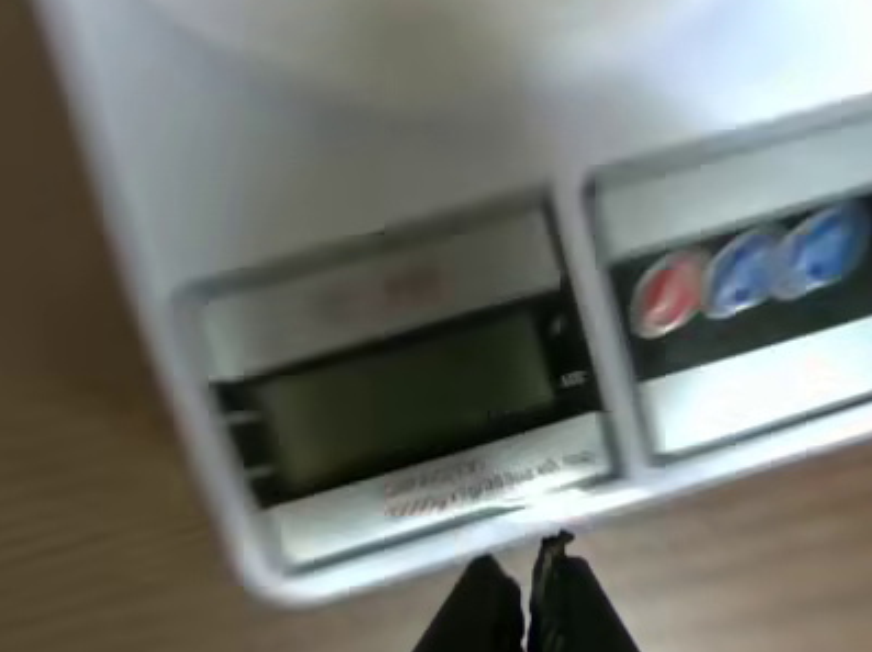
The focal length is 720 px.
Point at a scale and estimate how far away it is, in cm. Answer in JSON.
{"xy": [556, 220], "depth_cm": 12.7}
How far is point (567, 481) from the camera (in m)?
0.14
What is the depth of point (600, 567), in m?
0.15
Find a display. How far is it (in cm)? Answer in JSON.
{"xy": [389, 405], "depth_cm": 12.9}
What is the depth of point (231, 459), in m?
0.13
